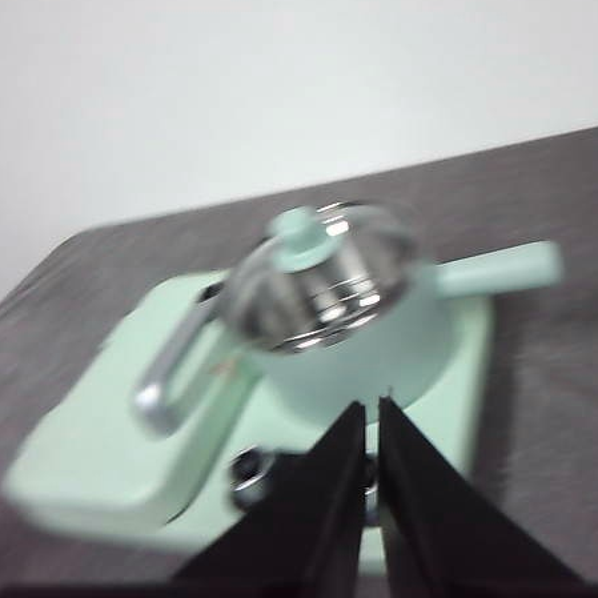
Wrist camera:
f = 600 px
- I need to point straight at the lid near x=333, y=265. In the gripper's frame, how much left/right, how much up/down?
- left: 25 mm, then down: 73 mm
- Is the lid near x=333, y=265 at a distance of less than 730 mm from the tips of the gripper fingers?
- yes
